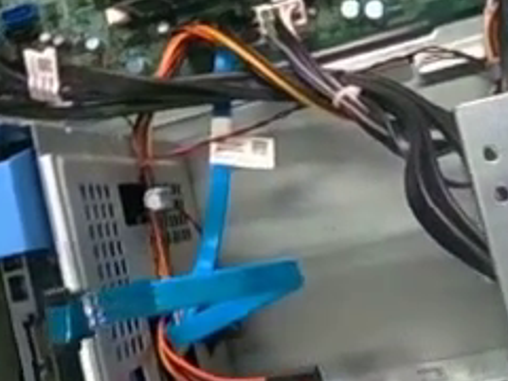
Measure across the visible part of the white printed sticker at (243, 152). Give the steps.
Physical size ≈ 2.5 cm
Endpoints: (210, 152), (274, 152)
Size in the image = 274 − 210 = 64 px
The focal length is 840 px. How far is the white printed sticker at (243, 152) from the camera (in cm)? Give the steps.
Distance from the camera = focal length × physical size ÷ size in the image = 840 × 2.5 ÷ 64 = 32.8 cm
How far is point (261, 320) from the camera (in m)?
0.38
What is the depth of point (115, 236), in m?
0.29
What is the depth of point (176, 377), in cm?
29.0
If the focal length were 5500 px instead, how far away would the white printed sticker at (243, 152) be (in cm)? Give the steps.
Distance from the camera = focal length × physical size ÷ size in the image = 5500 × 2.5 ÷ 64 = 214.8 cm
